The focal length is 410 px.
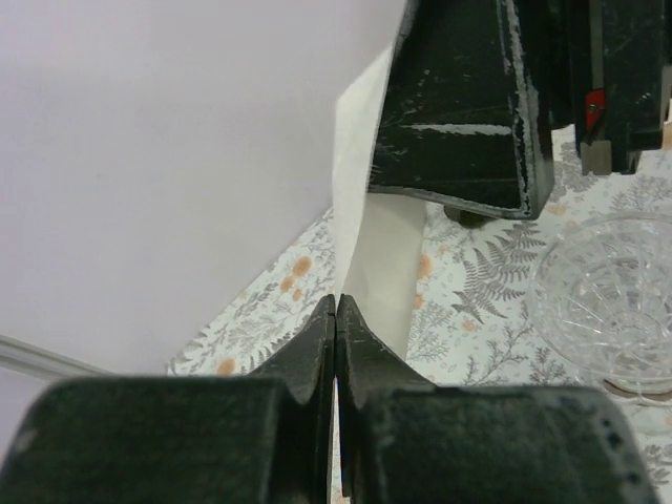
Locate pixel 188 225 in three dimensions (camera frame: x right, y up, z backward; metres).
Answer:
(-0.249, 0.045, -0.666)

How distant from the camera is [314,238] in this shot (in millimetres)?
739

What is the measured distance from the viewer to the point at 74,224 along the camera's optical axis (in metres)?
0.585

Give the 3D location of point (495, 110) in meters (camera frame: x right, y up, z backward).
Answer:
(0.040, 0.037, -0.107)

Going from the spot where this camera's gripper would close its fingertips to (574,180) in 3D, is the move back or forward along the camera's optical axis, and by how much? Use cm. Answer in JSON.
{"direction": "forward", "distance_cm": 36.7}

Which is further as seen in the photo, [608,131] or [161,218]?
[161,218]

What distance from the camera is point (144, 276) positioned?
26.59 inches

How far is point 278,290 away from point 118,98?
37.4 centimetres

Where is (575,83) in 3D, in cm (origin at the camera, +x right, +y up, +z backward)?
(6.0, 4.4, -10.5)

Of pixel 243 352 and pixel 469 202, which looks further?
pixel 243 352

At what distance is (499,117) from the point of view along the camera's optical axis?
10.7cm

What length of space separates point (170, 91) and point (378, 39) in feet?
1.073

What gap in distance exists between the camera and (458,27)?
106 mm

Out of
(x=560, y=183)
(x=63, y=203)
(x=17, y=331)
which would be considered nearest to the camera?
(x=560, y=183)

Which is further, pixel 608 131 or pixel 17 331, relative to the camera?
pixel 17 331

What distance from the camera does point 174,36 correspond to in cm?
52.6

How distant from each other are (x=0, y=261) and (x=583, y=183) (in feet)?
2.574

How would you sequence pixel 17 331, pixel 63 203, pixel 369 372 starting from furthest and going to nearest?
pixel 17 331 > pixel 63 203 > pixel 369 372

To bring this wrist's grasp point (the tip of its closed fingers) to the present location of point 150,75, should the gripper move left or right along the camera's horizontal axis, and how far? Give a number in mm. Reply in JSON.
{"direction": "left", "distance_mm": 250}

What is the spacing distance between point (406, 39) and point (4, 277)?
68.6 cm

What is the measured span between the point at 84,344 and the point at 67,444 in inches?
31.13

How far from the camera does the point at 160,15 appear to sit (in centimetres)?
50.8

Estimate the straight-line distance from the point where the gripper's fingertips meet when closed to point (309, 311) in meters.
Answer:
0.511

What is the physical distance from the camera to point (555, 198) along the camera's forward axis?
51.8 centimetres

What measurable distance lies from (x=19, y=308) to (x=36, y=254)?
9.6 centimetres

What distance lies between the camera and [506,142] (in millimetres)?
109

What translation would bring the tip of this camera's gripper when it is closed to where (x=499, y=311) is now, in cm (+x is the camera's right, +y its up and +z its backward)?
(18.7, -4.9, -33.4)
